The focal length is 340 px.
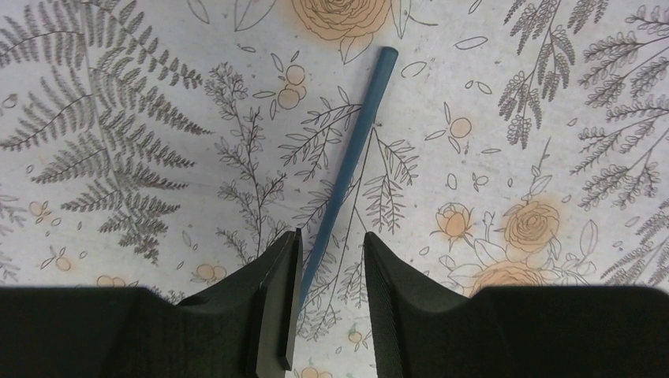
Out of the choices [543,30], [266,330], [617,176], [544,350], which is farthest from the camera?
[617,176]

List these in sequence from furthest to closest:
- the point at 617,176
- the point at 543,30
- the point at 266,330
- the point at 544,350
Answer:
the point at 617,176 → the point at 543,30 → the point at 266,330 → the point at 544,350

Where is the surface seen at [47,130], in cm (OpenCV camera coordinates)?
(-13.4, -2.9, 15.6)

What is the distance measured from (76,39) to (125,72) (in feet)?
0.073

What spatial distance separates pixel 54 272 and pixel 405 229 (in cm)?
19.5

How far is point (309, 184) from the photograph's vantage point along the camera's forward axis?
16.3cm

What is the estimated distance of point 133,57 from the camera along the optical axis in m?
0.143

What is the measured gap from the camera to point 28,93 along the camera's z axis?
5.90 inches

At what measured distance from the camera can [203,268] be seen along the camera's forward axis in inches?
7.24

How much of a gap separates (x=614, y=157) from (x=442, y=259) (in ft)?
0.298

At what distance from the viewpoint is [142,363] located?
3.6 cm

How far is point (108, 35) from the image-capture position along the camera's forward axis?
140 mm

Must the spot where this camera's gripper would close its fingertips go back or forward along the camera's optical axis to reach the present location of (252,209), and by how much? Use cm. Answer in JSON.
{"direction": "forward", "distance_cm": 2.0}

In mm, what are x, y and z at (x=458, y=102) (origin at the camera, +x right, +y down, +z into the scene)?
(53, -39, 146)

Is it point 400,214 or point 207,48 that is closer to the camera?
point 207,48

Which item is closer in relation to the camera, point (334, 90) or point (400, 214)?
point (334, 90)

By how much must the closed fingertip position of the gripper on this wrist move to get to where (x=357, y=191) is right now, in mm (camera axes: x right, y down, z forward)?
(13, -19, 14)

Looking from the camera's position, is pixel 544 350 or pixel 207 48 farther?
pixel 207 48

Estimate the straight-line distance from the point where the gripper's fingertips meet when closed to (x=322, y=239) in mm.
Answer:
25

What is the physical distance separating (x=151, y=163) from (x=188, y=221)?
1.33 inches

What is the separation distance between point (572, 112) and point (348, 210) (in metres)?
0.108

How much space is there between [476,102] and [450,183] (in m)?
0.038

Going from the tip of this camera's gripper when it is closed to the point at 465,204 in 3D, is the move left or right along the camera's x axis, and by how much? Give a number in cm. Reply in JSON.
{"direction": "right", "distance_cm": 6.5}

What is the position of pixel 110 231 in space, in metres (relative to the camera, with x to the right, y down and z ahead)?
(-0.118, 0.020, 0.176)

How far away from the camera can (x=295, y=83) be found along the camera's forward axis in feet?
0.475

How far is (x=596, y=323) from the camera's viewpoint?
32 mm

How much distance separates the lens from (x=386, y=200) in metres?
0.165
